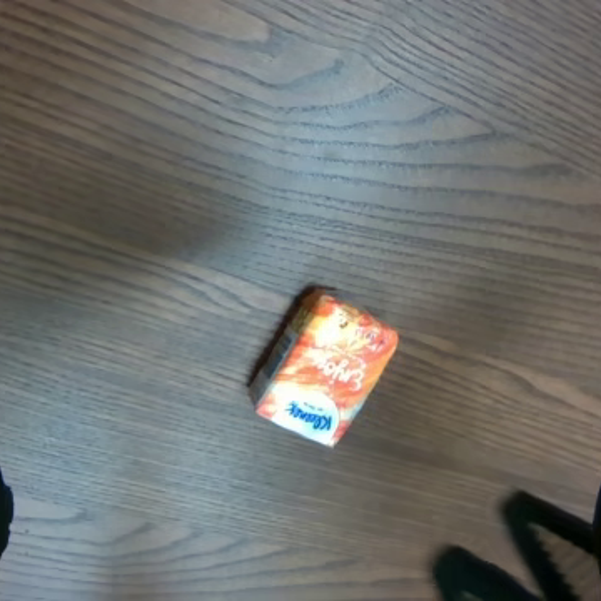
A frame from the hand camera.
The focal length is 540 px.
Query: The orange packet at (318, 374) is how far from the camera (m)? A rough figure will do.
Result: 0.29 m
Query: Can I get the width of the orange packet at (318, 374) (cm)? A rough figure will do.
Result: 6 cm
